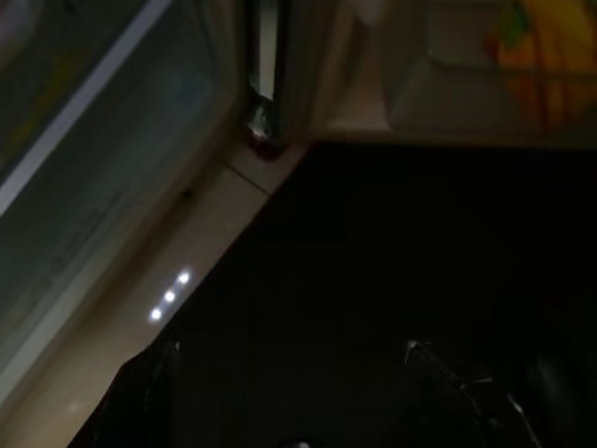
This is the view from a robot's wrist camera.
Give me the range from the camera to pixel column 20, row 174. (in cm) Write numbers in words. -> Forty-two centimetres.
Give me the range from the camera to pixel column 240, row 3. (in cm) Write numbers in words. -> Fifty-three centimetres.
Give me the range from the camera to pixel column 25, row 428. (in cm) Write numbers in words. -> Sixty-five centimetres.
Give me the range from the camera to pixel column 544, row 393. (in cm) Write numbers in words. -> Sixty-nine centimetres.
